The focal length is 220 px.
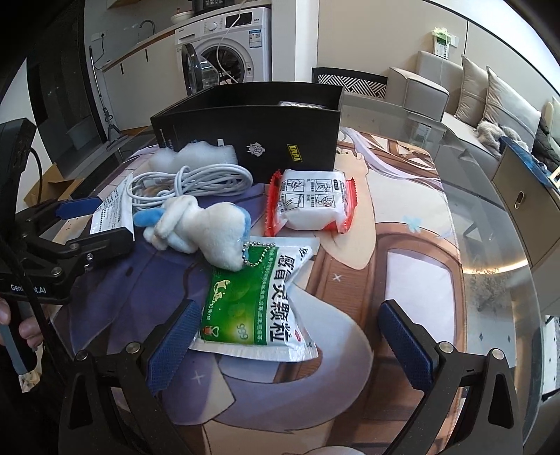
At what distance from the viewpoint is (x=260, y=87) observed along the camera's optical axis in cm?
21.3

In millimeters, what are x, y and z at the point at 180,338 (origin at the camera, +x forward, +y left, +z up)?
(82, 50, -44)

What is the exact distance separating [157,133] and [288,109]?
0.137 m

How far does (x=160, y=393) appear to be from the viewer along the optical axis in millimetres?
83

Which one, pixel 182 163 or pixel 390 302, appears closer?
pixel 390 302

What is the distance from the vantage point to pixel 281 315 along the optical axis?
10.2 centimetres

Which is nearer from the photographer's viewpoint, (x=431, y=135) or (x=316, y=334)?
(x=316, y=334)

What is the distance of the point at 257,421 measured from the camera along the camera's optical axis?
79 millimetres

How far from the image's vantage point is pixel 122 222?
0.133 metres

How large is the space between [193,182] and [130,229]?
63 millimetres

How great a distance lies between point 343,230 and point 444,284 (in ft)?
0.285

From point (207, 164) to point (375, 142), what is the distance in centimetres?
21.9

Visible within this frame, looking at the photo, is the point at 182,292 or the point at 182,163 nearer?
the point at 182,292

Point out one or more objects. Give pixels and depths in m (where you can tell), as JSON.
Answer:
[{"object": "round glass table", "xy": [490, 217]}, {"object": "ball chain", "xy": [257, 254]}, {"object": "green medicine sachet", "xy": [252, 305], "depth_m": 0.106}]

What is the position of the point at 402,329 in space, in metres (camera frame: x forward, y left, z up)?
(0.081, -0.050, -0.039)

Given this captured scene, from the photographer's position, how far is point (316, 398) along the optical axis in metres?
0.088

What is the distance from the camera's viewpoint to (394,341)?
0.286 ft

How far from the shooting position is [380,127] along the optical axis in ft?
1.105
